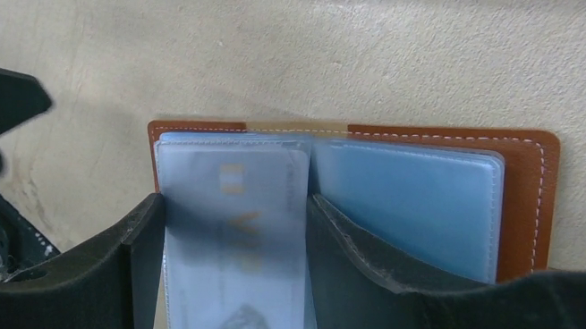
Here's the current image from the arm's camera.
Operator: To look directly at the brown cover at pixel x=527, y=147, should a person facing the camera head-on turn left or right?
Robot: left
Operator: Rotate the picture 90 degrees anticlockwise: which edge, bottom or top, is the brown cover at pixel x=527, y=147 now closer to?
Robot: top
